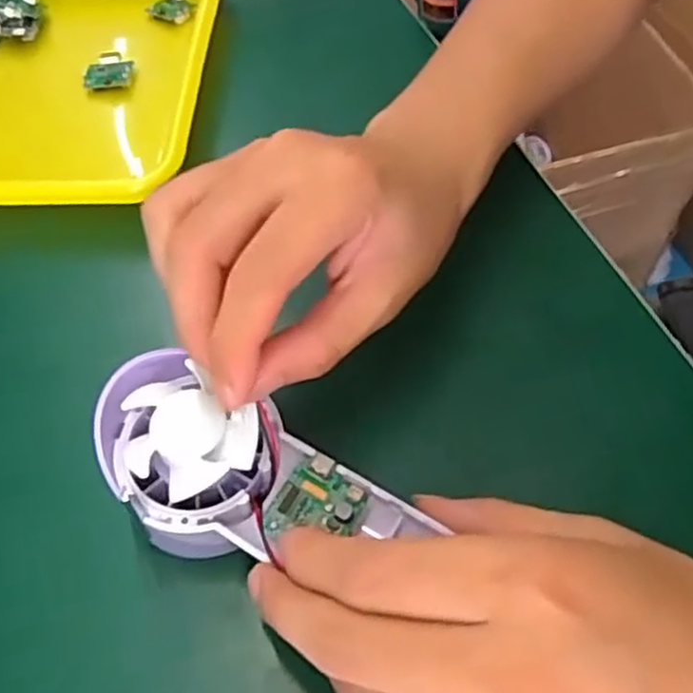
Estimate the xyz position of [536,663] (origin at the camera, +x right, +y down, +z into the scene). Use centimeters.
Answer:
(4.5, 7.4, 18.0)

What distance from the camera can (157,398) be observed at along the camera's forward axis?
0.26 meters

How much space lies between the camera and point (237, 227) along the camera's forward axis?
227mm

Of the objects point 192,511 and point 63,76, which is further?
point 63,76

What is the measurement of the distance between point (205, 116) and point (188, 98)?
0.06 meters

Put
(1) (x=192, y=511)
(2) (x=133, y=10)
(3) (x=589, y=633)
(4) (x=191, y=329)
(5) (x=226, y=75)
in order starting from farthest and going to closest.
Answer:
(2) (x=133, y=10), (5) (x=226, y=75), (1) (x=192, y=511), (4) (x=191, y=329), (3) (x=589, y=633)

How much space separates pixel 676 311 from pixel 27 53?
467 mm

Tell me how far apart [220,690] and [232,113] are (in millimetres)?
328

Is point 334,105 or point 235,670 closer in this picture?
point 235,670

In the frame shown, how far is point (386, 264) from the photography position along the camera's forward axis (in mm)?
254

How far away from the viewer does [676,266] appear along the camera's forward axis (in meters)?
1.20

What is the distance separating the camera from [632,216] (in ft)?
3.03

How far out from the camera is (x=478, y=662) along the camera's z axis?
0.606 feet

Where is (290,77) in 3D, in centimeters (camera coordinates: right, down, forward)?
(-3.7, -17.8, 45.5)

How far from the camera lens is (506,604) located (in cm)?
18.5

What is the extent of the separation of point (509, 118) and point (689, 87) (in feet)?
2.26

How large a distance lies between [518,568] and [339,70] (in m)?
0.37

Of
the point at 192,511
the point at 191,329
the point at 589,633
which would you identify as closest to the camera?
the point at 589,633

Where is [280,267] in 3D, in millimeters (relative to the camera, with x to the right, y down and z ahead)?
(-20, -24, 216)

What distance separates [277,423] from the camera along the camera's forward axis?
10.72 inches

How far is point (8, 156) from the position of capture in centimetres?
43.7

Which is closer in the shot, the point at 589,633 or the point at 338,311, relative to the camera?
the point at 589,633

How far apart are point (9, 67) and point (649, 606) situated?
1.578ft
